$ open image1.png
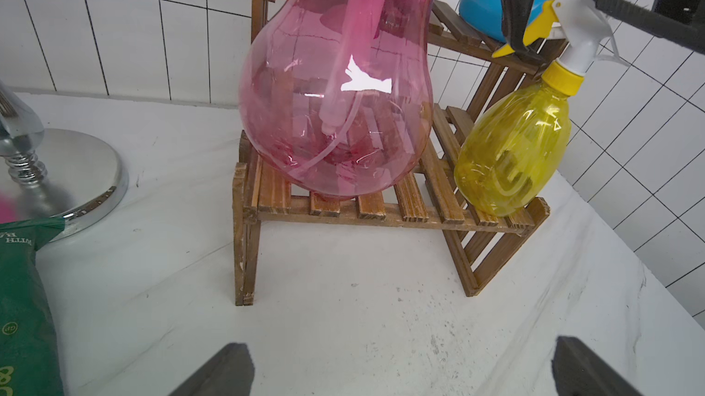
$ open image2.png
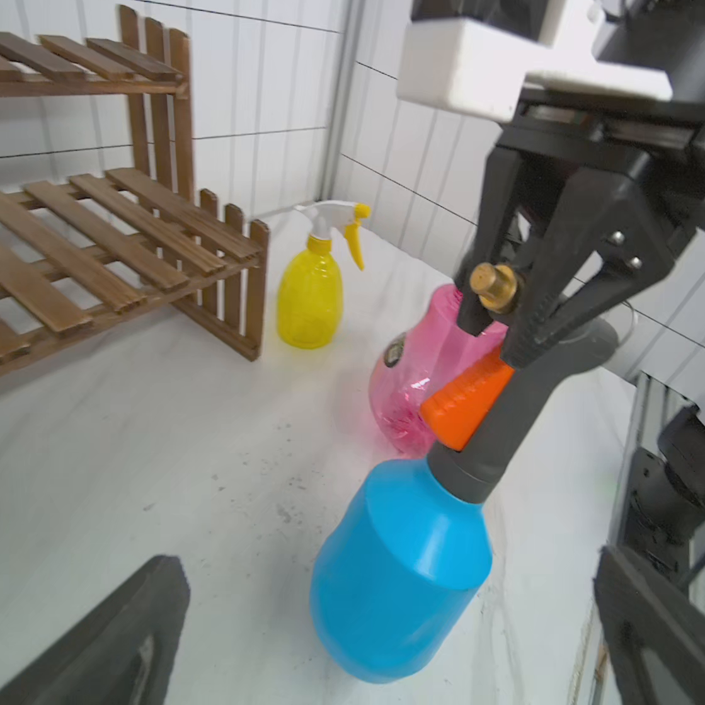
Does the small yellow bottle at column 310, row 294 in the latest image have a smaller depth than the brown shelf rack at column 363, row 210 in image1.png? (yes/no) no
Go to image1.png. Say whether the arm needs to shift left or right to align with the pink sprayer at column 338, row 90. left
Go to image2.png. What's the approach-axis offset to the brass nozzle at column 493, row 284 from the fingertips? approx. 113 millimetres
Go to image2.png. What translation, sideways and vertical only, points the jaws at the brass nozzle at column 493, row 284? right 53 millimetres, up 20 millimetres
